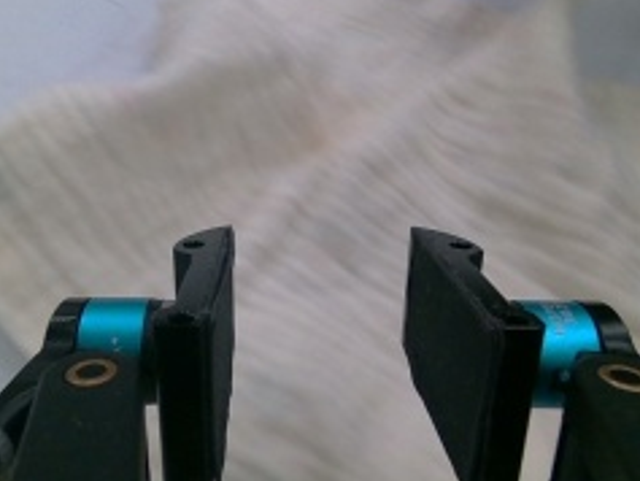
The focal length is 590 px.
the surface at x=203, y=49 depth estimate ... 9.5 inches
the surface at x=595, y=312 distance to camera ... 3.3 inches
camera depth of the surface at x=595, y=363 ... 2.9 inches
camera depth of the surface at x=58, y=295 ... 7.4 inches
the surface at x=463, y=293 or the surface at x=360, y=239 farther away ... the surface at x=360, y=239
Euclidean the surface at x=463, y=293–the surface at x=344, y=201 ... 6.0 inches
the surface at x=344, y=201 observed depth ... 9.3 inches
the surface at x=58, y=295–the surface at x=203, y=49 distance ... 4.7 inches
